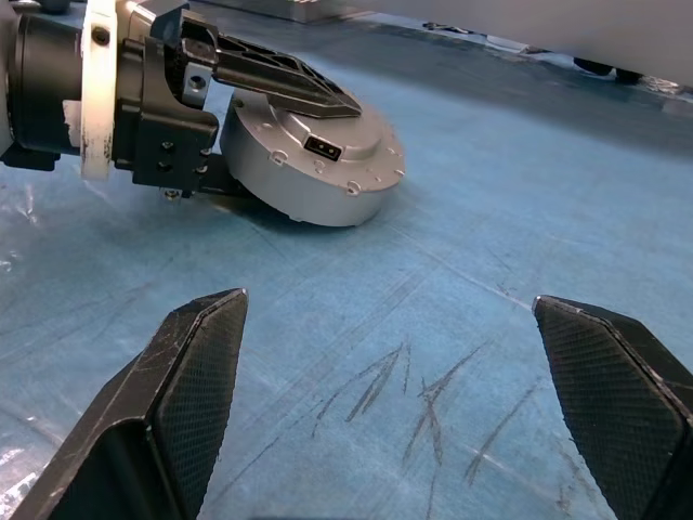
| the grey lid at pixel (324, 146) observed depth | 19.3cm |
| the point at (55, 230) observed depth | 20.3cm |
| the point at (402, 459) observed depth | 12.5cm |
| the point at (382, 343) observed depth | 16.1cm |
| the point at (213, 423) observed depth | 8.0cm |
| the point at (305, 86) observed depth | 19.2cm |
